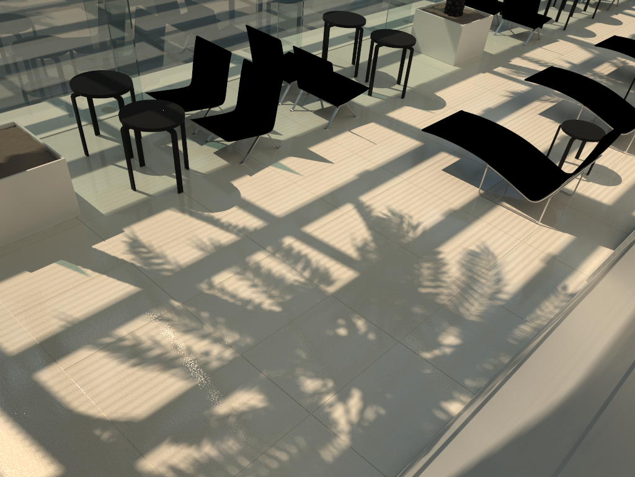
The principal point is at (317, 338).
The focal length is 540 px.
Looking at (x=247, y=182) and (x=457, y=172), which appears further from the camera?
(x=457, y=172)

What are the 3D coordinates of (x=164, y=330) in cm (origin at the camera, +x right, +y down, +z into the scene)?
(-132, -7, 467)

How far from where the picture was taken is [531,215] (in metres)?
6.41

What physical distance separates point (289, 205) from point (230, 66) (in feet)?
11.2

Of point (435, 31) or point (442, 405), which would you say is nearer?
point (442, 405)

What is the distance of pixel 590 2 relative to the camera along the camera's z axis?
1315 centimetres

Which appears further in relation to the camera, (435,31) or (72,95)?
(435,31)

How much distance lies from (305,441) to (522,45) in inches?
397

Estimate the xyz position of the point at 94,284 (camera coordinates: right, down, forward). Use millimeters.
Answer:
(-2058, -508, 4991)

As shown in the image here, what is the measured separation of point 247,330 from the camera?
4.76m

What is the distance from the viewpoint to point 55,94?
6.50 metres

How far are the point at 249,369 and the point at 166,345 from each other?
75 centimetres

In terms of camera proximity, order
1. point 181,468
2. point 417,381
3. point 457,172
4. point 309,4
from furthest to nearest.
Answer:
point 309,4
point 457,172
point 417,381
point 181,468

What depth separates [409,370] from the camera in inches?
181

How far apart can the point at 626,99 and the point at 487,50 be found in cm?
266

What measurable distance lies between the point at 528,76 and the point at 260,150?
18.2ft

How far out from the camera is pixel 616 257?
9.58 ft

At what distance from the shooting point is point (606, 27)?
38.9 ft

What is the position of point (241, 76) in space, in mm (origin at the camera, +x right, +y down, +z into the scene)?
(-953, -3297, 6783)

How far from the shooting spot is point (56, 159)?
5.27m

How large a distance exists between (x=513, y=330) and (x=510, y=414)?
4563 mm

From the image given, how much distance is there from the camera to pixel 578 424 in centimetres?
35

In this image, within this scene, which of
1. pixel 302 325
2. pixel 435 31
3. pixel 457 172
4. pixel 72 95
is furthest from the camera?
pixel 435 31
